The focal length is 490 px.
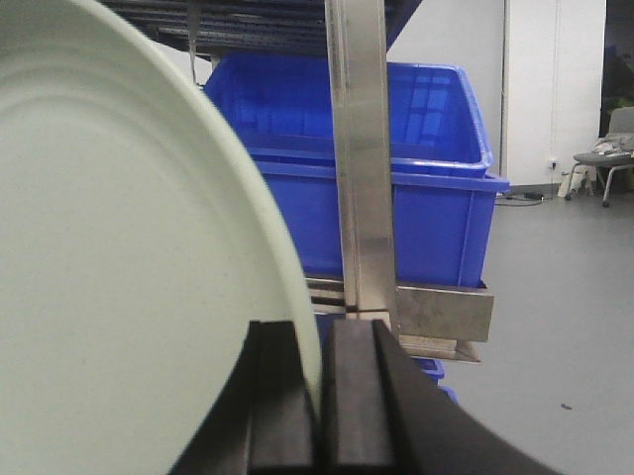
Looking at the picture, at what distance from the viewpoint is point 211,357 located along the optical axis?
13.6 centimetres

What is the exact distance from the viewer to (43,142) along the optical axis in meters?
0.154

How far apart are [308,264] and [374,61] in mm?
279

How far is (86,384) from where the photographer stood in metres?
0.154

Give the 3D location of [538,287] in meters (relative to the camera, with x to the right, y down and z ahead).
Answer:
(1.173, 0.354, 2.609)

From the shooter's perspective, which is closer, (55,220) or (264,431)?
(264,431)

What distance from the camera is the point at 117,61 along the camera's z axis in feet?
0.427

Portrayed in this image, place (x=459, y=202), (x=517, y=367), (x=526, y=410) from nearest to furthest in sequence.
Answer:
(x=459, y=202) → (x=526, y=410) → (x=517, y=367)

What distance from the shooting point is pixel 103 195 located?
5.80 inches

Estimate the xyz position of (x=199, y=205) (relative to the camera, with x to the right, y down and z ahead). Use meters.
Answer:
(-0.032, -0.004, 0.133)

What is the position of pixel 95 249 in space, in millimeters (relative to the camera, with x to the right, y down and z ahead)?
(-67, 9, 150)

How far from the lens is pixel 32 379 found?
159mm

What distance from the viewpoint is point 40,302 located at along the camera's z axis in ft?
0.519

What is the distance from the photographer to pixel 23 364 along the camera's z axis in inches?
6.25

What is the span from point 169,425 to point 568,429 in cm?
171.7

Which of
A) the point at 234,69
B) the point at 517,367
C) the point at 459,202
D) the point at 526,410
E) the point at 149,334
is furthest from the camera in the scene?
the point at 517,367

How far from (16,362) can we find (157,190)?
7.7 centimetres

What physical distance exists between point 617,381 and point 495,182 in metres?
1.546

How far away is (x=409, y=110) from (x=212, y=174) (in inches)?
31.66

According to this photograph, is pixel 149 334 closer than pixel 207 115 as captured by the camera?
No

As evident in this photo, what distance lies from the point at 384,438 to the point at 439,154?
83.7 cm

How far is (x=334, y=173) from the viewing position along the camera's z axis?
62.5 cm

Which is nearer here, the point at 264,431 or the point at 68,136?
the point at 264,431
